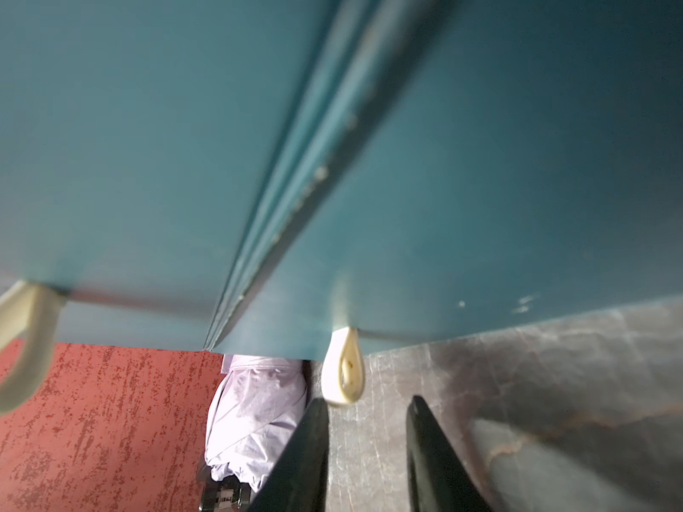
[request] Report the depth value at the spot at pixel <667, 470>. Reply in plain English.
[reply] The spot at pixel <667, 470> is at a depth of 4.8 centimetres.
[request] How far is the spot at pixel <492, 462> from where the picture was taken? Reply in plain English.
[reply] The range from the camera to the spot at pixel <492, 462> is 7.7 centimetres.
[request] What's the distance from my viewpoint to the spot at pixel <348, 416>? Reply in plain English.
[reply] From the viewpoint of this photo, the spot at pixel <348, 416> is 15.7 centimetres away.
[request] Is the spot at pixel <626, 364> farther from the camera than the spot at pixel <197, 372>, or is it the other way around? Reply in plain English.
[reply] When the spot at pixel <626, 364> and the spot at pixel <197, 372> are compared by camera distance, the farther is the spot at pixel <197, 372>.
[request] Give me the depth of the spot at pixel <95, 446>. Reply in plain English.
[reply] Along the camera's viewing axis, the spot at pixel <95, 446> is 53.0 centimetres out.
[request] Between the spot at pixel <197, 372> and the spot at pixel <95, 446>, what's the distance? Reply in plain English.
[reply] In the real scene, the spot at pixel <197, 372> and the spot at pixel <95, 446> are separated by 17.3 centimetres, point to point.
[request] please estimate depth for the spot at pixel <167, 447>
Reply in plain English.
[reply] The distance from the camera to the spot at pixel <167, 447> is 56.6 centimetres.
[request] I'd like to know the distance between the spot at pixel <167, 447> and the spot at pixel <667, 470>. Reply in plain English.
[reply] The straight-line distance between the spot at pixel <167, 447> and the spot at pixel <667, 470> is 70.7 centimetres.
